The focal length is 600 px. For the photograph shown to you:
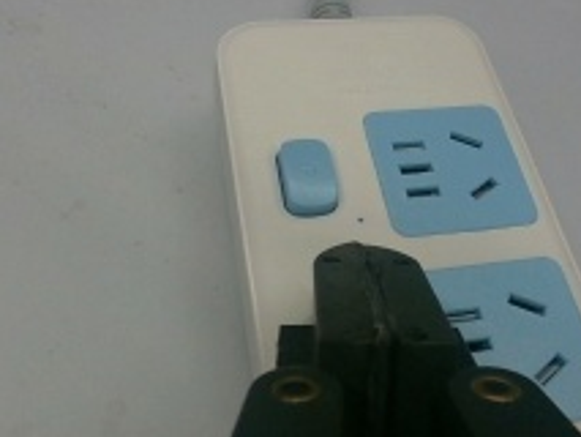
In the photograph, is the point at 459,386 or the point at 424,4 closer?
the point at 459,386

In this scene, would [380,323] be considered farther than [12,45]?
No

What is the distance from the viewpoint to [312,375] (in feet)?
0.236

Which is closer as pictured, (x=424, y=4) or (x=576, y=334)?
(x=576, y=334)

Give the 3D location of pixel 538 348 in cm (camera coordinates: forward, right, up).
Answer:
(11.2, 4.8, -2.5)

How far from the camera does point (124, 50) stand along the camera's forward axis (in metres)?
0.185

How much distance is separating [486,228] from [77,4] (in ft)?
0.478

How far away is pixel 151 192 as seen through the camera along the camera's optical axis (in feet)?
0.521

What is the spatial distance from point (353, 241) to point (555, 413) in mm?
62

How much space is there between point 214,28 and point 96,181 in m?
0.066

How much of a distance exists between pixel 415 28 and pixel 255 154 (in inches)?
2.36

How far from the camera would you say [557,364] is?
111 mm

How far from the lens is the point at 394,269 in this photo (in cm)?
9.1

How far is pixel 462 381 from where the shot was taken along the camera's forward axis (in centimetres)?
6.9

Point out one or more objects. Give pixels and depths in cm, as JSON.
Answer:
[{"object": "white power strip", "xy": [375, 110], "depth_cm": 14.1}]

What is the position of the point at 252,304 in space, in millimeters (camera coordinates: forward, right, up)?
(113, -7, -17)

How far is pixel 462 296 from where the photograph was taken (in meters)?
0.117

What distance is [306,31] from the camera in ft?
0.504
